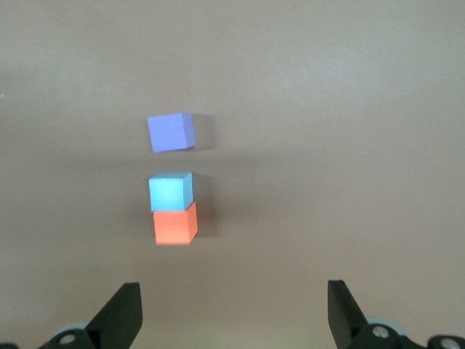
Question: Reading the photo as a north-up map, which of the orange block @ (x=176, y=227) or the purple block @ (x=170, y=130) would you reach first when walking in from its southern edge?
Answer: The orange block.

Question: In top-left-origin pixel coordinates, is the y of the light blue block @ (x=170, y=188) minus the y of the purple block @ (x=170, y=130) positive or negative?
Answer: Positive.

